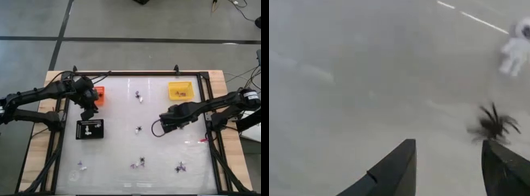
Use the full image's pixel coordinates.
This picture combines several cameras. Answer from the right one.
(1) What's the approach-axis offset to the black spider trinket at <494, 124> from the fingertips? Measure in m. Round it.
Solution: 0.07 m.
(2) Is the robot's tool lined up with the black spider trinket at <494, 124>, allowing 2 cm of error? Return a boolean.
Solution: False
